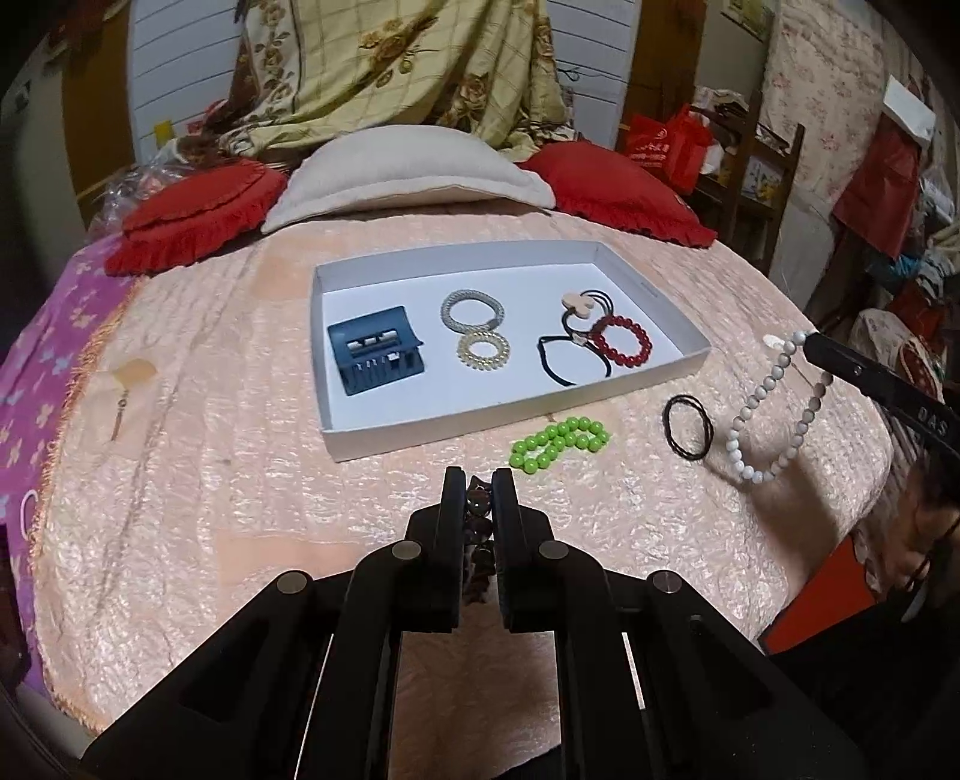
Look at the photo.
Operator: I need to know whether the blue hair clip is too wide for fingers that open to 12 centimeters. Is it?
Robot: No
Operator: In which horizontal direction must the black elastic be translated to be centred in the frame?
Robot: Left
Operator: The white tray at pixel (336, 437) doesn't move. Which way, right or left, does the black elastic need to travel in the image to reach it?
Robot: Left
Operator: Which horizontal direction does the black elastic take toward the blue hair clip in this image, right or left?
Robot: Left
